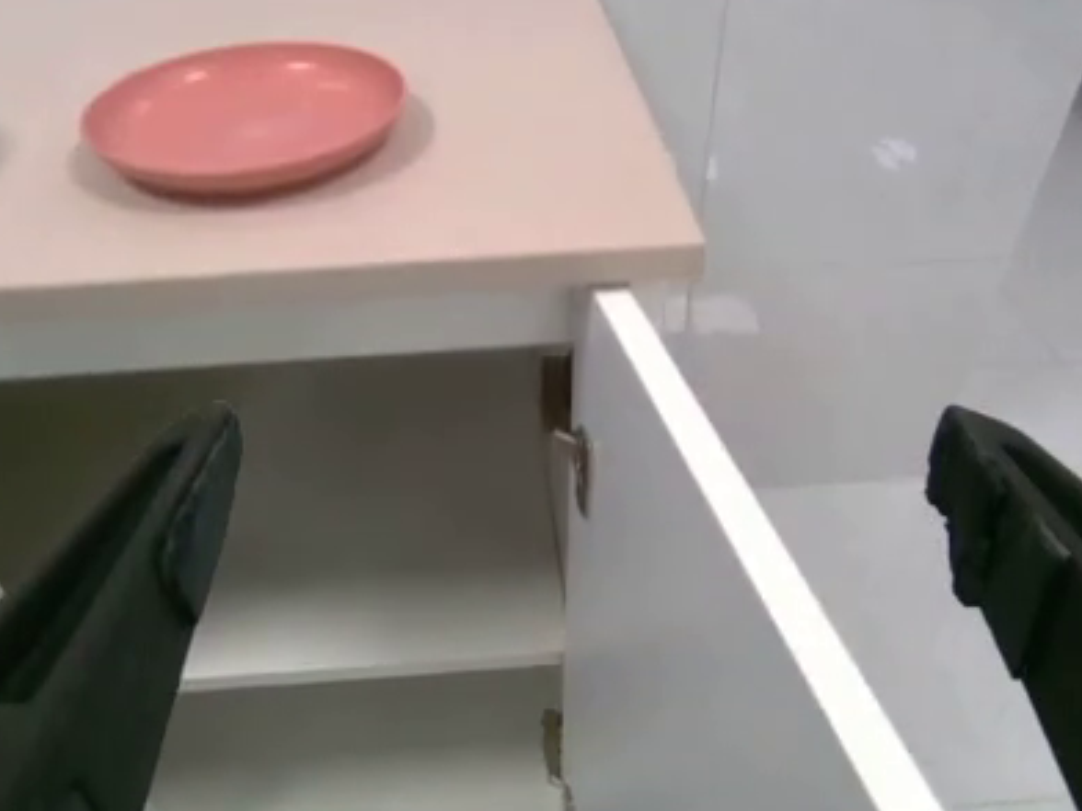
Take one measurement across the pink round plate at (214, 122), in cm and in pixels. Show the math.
True size ≈ 16.1 cm
Endpoints: (86, 141), (403, 96)
Apparent size = √((403 − 86)² + (141 − 96)²) = 320 px
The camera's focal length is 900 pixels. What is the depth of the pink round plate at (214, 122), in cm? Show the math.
Distance = focal length × true size ÷ apparent size = 900 × 16.1 ÷ 320 = 45.3 cm
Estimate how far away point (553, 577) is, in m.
0.702
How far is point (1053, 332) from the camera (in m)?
1.452
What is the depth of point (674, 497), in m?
0.346
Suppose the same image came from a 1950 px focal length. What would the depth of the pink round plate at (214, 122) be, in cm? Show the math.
Distance = focal length × true size ÷ apparent size = 1950 × 16.1 ÷ 320 = 98.1 cm
